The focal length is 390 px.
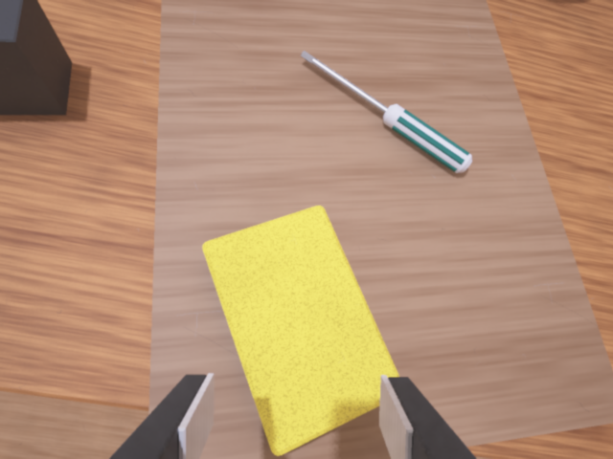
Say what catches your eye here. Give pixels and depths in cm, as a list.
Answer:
- sponge (299, 326): 19.7 cm
- screwdriver (407, 125): 27.0 cm

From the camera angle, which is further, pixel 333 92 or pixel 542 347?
pixel 333 92

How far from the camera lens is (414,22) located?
0.327 metres

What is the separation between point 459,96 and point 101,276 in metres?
0.283

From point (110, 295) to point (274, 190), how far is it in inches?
4.45

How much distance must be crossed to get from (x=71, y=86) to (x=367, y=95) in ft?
0.655

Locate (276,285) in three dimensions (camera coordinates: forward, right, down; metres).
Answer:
(0.203, -0.016, 0.029)

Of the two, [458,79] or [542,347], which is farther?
[458,79]

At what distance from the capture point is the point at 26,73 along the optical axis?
0.216m

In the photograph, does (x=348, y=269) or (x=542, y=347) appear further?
(x=542, y=347)

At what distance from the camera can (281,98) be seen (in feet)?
0.919

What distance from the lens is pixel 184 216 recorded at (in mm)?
240

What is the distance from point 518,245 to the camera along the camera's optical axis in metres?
0.266

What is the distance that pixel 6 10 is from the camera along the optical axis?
20.2 centimetres

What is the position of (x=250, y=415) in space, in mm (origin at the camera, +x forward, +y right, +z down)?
(207, -30, 98)

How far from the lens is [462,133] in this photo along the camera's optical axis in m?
0.293

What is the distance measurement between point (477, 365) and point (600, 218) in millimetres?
154

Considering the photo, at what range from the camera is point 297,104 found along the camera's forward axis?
280 mm
